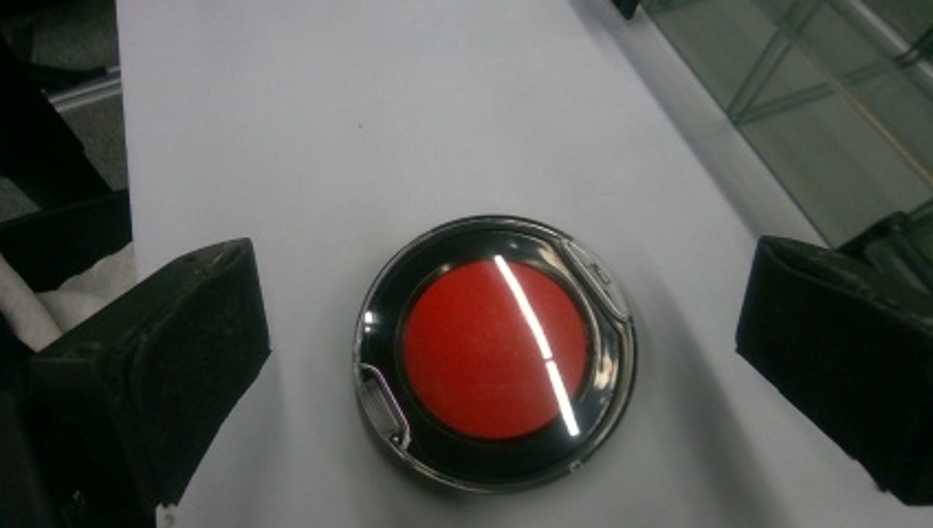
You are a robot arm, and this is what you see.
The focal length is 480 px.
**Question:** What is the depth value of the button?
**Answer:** Around 10.6 cm.

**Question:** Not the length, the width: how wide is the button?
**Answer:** About 6.3 cm, judging by the image.

